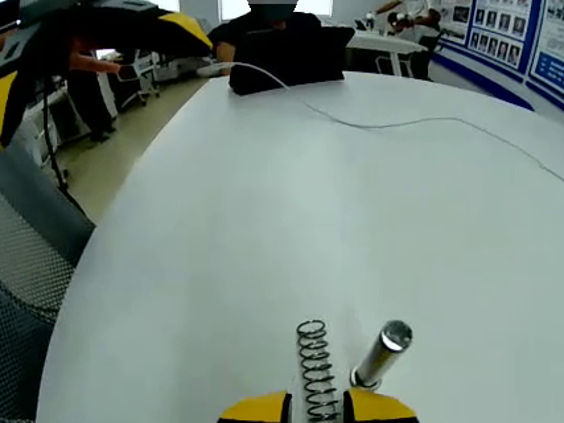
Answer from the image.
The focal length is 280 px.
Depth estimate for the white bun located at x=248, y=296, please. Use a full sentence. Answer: This image doesn't seem to have a white bun in it.
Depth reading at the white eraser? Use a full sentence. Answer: The camera can't see the white eraser from here.
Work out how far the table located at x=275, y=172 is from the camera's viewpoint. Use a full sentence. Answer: The distance from the camera to the table located at x=275, y=172 comes out to 10.2 inches.
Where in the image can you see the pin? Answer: x=379, y=354
